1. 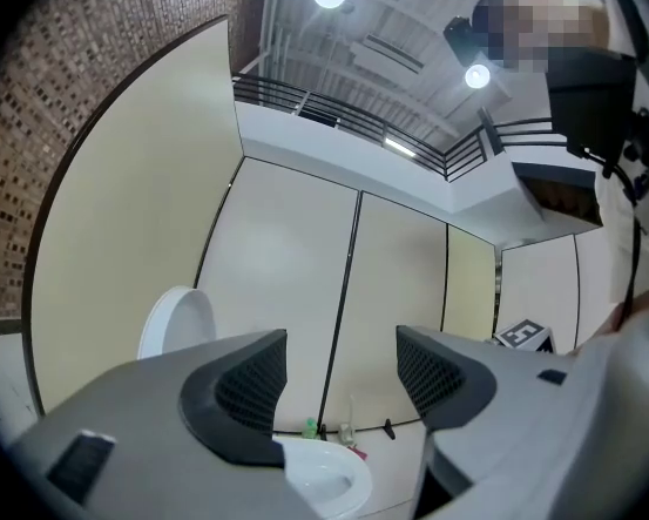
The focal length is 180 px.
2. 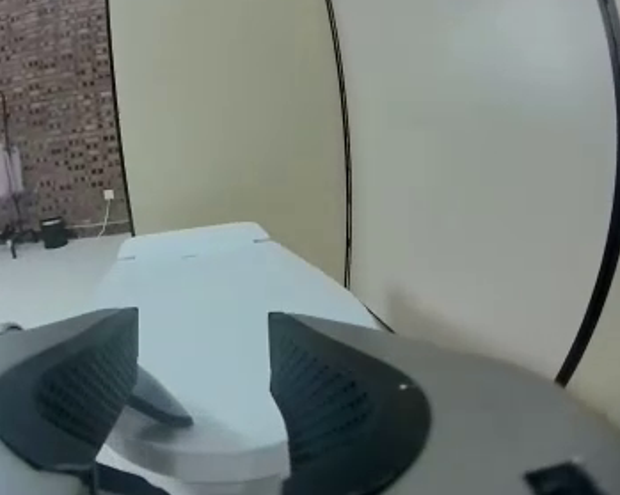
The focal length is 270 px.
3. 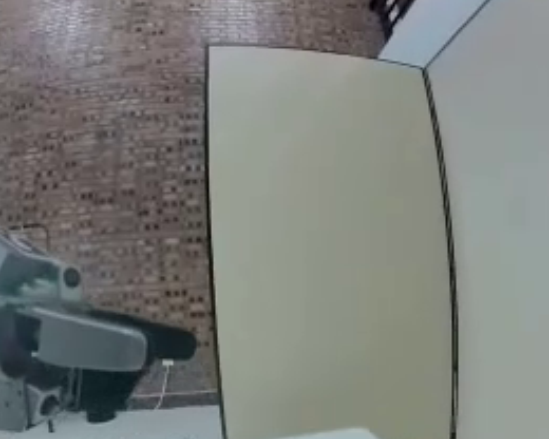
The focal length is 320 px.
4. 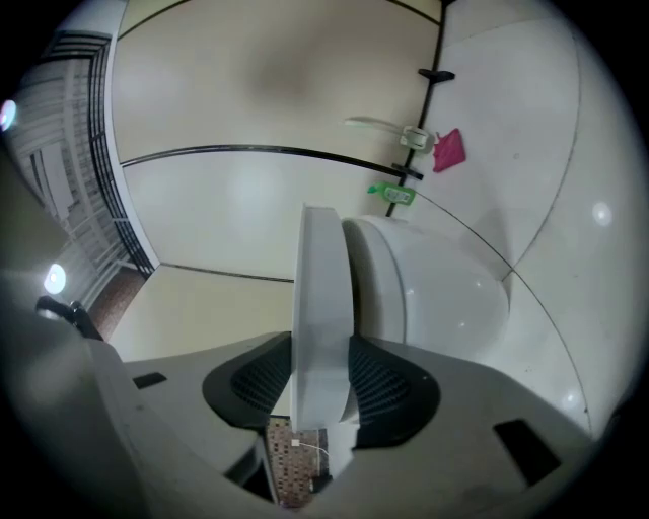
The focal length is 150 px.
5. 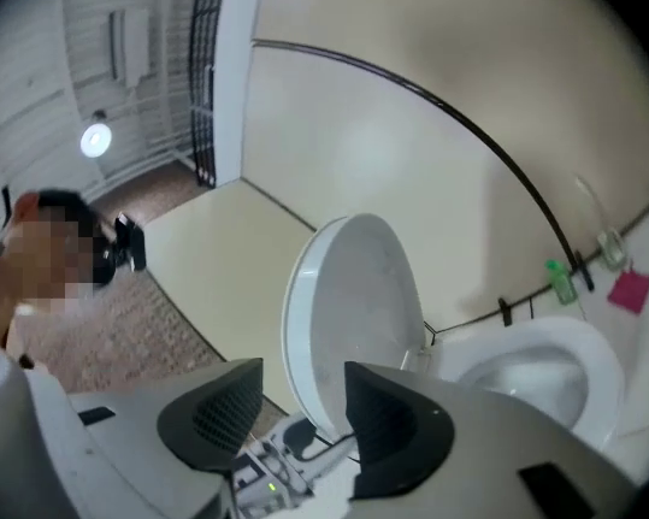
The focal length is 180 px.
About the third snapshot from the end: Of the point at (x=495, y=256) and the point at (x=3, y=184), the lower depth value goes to the point at (x=495, y=256).
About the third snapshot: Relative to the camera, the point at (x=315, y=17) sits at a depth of 122.0 inches.
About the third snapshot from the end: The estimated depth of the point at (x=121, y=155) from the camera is 99.5 inches.
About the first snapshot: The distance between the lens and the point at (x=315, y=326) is 41.1 inches.
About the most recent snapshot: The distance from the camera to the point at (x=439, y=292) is 35.8 inches.
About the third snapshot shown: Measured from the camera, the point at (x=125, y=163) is 99.1 inches away.
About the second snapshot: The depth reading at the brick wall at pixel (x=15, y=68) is 39.3 inches.
